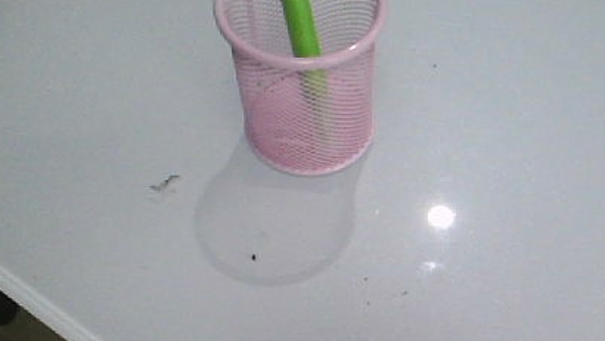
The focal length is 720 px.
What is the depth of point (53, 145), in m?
0.448
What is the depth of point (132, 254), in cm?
41.4
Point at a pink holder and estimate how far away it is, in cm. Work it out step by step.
Location: (307, 105)
Edge pixels: (233, 53), (372, 68)
Size in pixels = √((372 − 233)² + (68 − 53)²) = 140 px
True size ≈ 7.3 cm
Depth = focal length × true size ÷ size in pixels = 720 × 7.3 ÷ 140 = 37.5 cm
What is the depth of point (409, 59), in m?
0.501
